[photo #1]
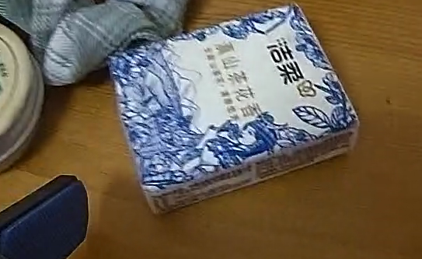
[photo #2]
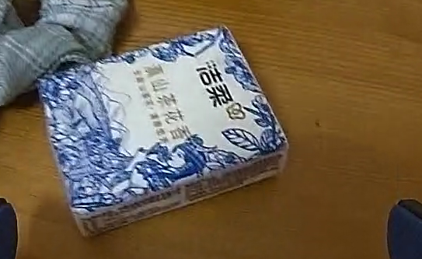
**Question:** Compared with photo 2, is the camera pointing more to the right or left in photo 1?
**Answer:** Left.

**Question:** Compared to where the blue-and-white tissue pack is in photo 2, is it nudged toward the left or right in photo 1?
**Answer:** Right.

